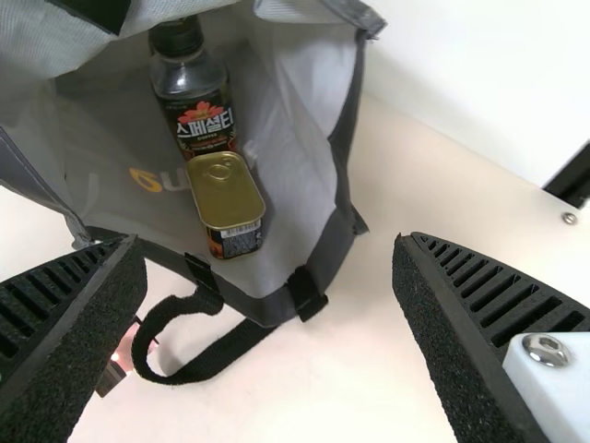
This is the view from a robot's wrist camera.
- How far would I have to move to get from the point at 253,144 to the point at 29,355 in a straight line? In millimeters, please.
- approx. 366 millimeters
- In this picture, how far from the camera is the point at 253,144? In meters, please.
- approx. 0.414 meters
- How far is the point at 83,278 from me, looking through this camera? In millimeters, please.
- approx. 89 millimeters
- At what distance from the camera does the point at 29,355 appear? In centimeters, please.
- approx. 6.6 centimeters
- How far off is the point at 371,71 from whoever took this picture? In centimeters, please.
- approx. 44.4 centimeters
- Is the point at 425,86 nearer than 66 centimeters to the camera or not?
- yes
